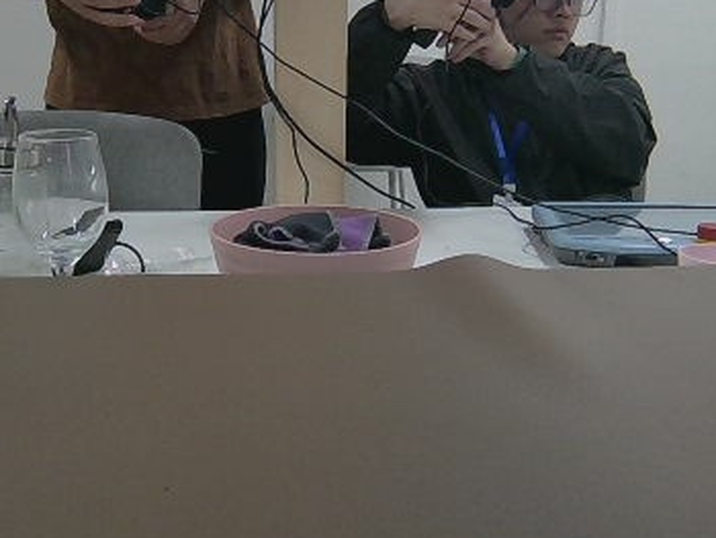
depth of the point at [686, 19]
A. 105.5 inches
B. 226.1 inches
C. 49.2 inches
A
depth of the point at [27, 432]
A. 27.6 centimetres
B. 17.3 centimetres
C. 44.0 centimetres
C
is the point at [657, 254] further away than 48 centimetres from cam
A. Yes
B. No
A
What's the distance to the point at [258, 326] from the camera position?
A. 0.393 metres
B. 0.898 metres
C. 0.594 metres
C
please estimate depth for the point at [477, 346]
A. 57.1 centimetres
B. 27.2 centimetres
A
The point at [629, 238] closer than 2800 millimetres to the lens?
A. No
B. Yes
B
